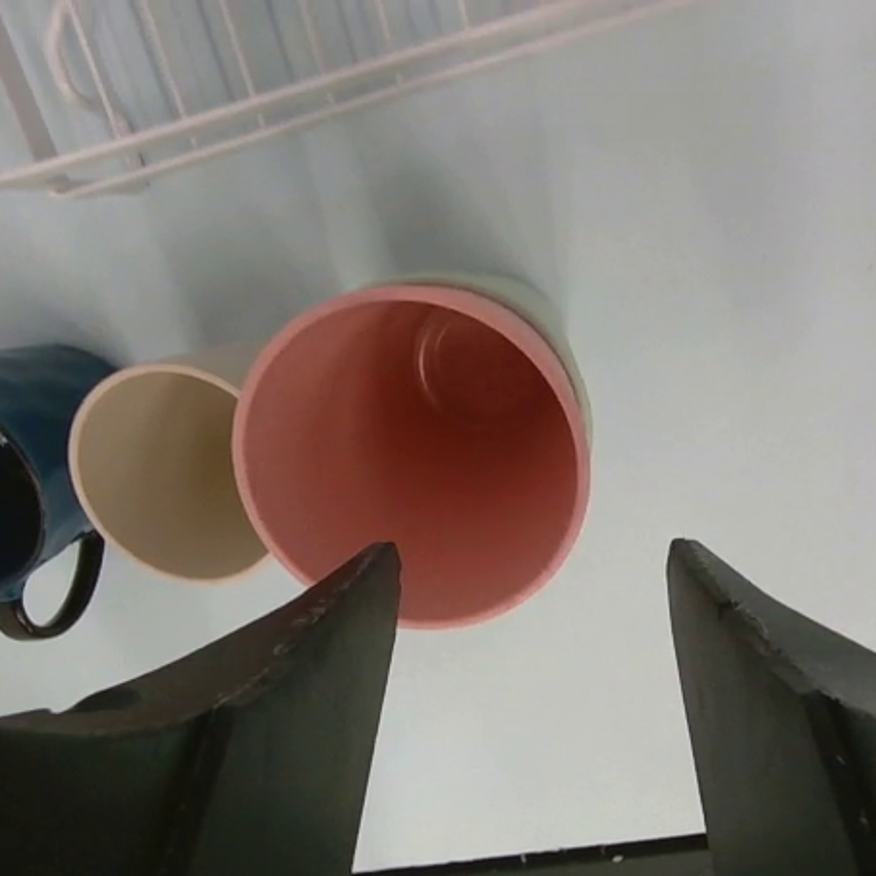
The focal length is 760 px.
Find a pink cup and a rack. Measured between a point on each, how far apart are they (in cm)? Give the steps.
Pink cup: pixel (411, 415), depth ~ 28.8 cm
Rack: pixel (120, 91), depth ~ 30.5 cm
Gap in the image plane ~ 18.1 cm
Depth gap = 30.5 - 28.8 = 1.7 cm
Distance = sqrt(gap in the image plane**2 + depth gap**2) = sqrt(18.1**2 + 1.7**2) = 18.2 cm
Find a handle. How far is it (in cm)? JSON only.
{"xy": [8, 612], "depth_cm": 30.6}
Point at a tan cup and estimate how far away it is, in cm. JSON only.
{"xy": [151, 433], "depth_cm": 28.1}
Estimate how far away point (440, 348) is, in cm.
32.2
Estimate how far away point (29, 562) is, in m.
0.287
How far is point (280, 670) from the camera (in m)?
0.084
